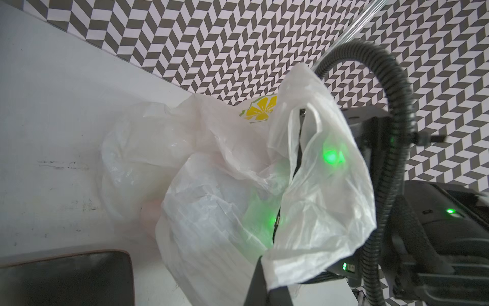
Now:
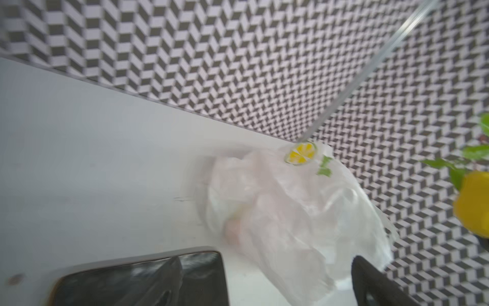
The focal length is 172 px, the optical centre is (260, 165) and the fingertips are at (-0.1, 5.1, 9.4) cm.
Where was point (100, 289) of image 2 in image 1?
out of view
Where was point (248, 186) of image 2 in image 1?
[176, 142]
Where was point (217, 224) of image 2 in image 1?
[124, 207]
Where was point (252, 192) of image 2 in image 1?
[180, 153]
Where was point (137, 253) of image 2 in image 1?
out of view
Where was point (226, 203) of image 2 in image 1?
[138, 170]
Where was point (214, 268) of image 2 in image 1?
[114, 281]
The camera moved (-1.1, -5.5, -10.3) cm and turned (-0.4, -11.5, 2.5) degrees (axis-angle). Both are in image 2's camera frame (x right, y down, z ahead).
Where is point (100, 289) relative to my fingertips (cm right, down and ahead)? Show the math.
In image 1: out of view, so can't triangulate
Depth ≈ 21.4 cm
Right of the camera ≈ -20.3 cm
Down from the camera ≈ 14.5 cm
From the fingertips = (right, down, depth) - fingertips = (-20.3, 14.5, 21.4) - (-0.1, 5.1, 9.4) = (-20.2, 9.4, 12.0) cm
Between the fingers? no
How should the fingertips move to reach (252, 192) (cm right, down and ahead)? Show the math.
In image 1: (180, 153)
Lens distortion: small
Without the rotation = (180, 153) rotated by (0.4, 11.5, -2.5) degrees = (218, 155)
Disparity in y = 155 - 192 = -37 px
Pixels from centre = 155 - 165 = -10 px
Depth = (focal length * move down - pixels from centre * move ahead) / disparity = (172 * (-5.5) - (-10) * (-10.3)) / (-37) = (-946 - 103) / (-37) = -1049 / (-37) = 28.4 cm
Right of the camera ≈ -1.4 cm
Down from the camera ≈ 4.3 cm
From the fingertips = (right, down, depth) - fingertips = (-1.4, 4.3, 28.4) - (-0.1, 5.1, 9.4) = (-1.3, -0.8, 19.0) cm
Between the fingers? no
